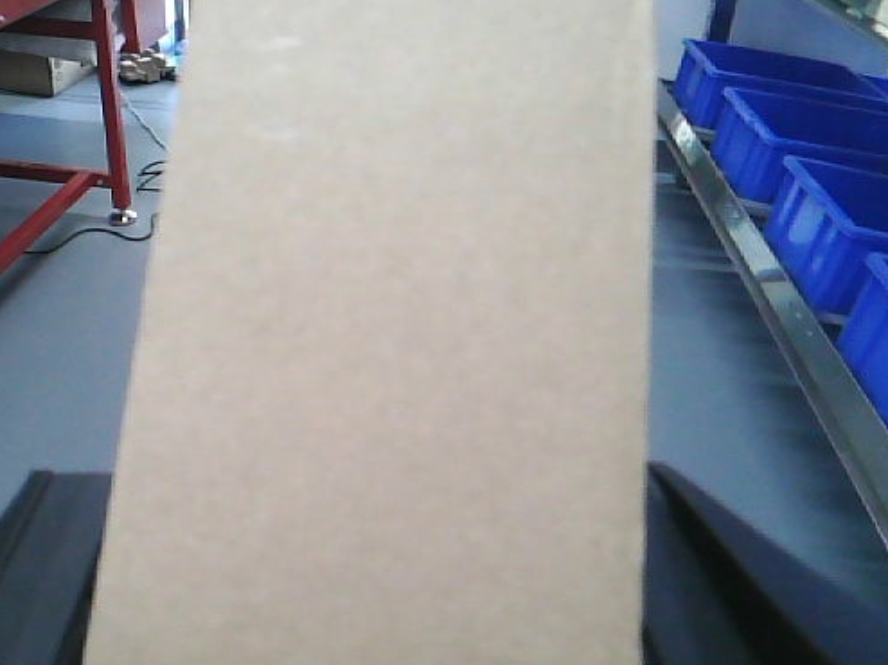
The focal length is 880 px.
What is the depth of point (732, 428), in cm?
179.6
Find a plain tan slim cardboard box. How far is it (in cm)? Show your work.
Pixel: (378, 520)
Endpoints: (146, 307), (647, 320)
Size in the image = √((647 - 146)² + (320 - 307)²) = 501 px
Physical size ≈ 4.5 cm
Distance from the camera = focal length · physical size / size in the image = 880 · 4.5 / 501 = 7.9 cm
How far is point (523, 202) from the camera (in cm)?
8.2
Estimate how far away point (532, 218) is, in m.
0.08
